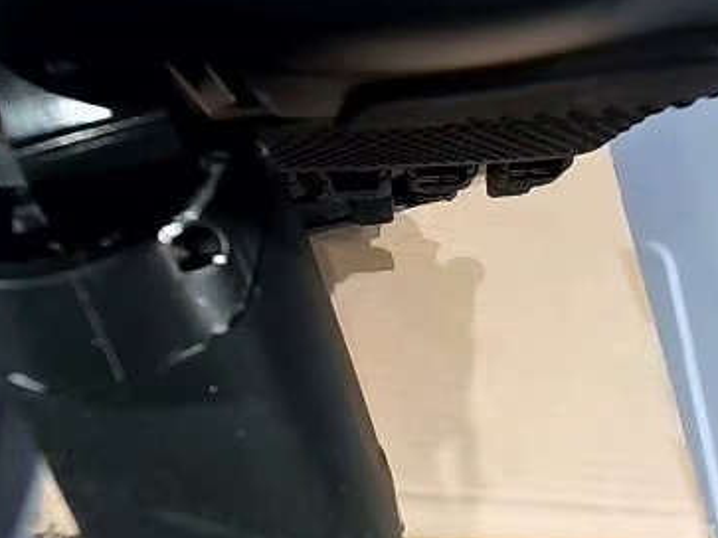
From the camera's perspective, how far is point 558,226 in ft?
0.978

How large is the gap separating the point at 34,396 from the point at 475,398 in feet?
0.685

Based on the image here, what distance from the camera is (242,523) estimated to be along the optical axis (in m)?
0.068

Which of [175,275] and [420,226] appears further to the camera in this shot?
[420,226]

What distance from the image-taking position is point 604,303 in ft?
0.936

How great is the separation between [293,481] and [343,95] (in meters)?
0.043

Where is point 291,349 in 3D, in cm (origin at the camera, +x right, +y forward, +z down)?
(-0.8, 6.6, 0.9)

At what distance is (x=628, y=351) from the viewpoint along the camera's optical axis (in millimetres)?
277

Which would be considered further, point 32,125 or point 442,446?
point 442,446

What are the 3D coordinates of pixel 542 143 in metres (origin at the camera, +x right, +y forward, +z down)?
(0.023, 0.076, -0.016)

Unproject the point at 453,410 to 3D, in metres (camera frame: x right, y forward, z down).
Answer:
(0.039, 0.242, 0.059)

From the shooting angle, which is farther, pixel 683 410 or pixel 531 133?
pixel 683 410

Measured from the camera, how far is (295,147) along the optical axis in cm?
7.1

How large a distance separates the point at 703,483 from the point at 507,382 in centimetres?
11.1

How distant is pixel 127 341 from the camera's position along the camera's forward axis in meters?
0.058

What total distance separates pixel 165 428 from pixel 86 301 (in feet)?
0.050

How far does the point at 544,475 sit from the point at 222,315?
21.8 cm

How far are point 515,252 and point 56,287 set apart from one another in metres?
0.252

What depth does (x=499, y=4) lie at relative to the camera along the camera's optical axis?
0.165 feet

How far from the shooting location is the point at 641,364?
0.905ft

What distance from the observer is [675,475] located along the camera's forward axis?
0.839 ft
